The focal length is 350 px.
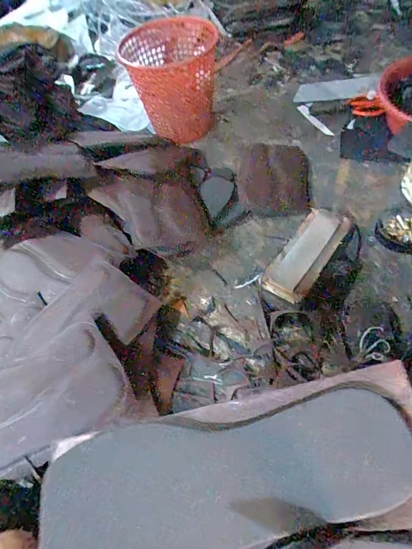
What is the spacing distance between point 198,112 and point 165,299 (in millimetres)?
533

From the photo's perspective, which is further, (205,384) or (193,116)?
(193,116)

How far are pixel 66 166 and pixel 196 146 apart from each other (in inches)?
14.04

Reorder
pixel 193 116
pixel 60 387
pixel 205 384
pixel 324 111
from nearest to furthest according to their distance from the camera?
pixel 60 387 → pixel 205 384 → pixel 193 116 → pixel 324 111

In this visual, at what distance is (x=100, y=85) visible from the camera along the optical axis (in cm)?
128.0

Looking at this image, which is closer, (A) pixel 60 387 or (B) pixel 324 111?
(A) pixel 60 387

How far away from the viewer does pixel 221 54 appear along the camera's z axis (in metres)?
1.10

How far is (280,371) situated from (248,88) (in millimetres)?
935

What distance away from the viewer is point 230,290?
70.8cm

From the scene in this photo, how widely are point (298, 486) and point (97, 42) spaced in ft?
5.45

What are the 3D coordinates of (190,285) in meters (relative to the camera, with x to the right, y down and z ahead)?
(-0.031, 0.022, 0.723)

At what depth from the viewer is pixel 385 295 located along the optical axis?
25.38 inches

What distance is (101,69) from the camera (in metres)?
1.34

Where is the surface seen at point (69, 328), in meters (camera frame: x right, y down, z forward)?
(-0.224, 0.088, 0.580)

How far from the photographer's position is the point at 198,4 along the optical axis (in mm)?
1588

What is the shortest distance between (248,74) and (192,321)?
0.89 m

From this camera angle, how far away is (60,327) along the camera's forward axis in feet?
1.96

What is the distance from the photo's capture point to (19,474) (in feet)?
1.67

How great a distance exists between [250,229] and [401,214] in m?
0.31

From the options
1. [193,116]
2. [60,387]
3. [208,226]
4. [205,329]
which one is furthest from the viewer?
[193,116]

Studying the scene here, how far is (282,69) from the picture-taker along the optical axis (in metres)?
1.16

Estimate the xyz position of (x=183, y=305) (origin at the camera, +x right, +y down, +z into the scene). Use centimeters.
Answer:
(-4.4, 6.3, 70.2)

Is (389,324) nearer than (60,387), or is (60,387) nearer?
(60,387)
